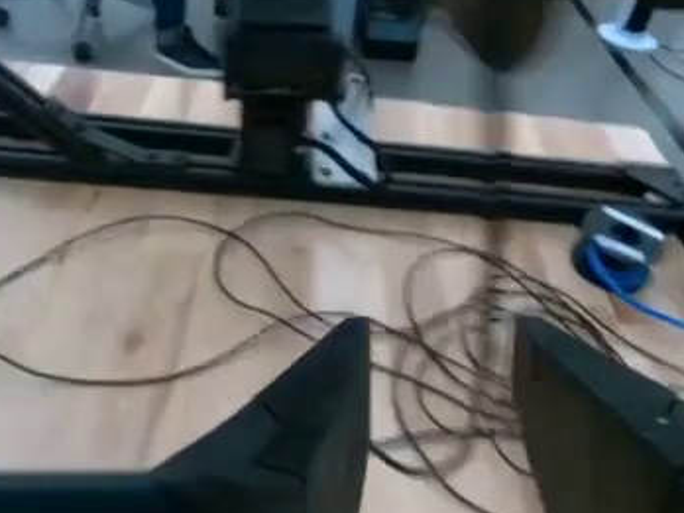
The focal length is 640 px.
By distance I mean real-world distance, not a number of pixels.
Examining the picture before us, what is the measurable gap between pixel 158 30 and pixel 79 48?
0.937 feet

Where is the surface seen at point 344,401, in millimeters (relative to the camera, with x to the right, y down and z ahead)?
(0, 17, 76)

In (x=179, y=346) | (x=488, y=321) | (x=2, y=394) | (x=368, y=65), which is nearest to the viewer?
(x=2, y=394)

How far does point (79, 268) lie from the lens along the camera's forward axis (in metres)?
0.445

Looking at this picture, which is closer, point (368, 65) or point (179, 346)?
point (179, 346)

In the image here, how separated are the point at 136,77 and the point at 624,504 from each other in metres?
0.657

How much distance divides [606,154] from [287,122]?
1.133ft

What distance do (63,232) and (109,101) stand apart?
0.610 ft

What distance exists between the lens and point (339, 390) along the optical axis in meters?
0.076

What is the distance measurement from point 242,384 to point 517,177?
31.9 cm

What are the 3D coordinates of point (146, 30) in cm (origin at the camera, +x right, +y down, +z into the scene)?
(-75.6, -87.9, 248.4)

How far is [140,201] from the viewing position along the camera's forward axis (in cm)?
50.3

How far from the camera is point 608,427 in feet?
0.225

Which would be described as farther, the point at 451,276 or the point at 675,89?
the point at 675,89

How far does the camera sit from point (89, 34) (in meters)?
2.363

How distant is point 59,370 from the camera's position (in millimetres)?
383

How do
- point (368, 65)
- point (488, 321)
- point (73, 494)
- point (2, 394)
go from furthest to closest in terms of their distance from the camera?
point (368, 65), point (488, 321), point (2, 394), point (73, 494)

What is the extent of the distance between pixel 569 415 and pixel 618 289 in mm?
416

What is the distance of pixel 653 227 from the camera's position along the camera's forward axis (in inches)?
21.11

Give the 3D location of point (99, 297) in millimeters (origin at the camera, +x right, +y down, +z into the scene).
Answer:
(-159, 27, 428)

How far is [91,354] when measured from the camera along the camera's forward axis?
39.3 cm

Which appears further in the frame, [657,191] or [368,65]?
[368,65]

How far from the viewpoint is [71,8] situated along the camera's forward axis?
251.0 centimetres
